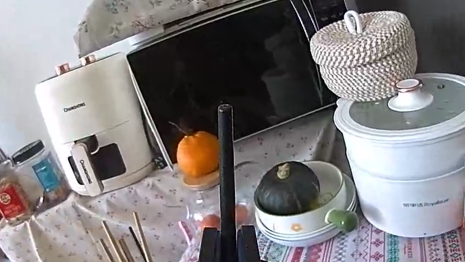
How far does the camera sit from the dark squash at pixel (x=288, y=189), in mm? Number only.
511
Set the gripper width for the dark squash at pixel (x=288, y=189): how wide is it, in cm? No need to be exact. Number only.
10
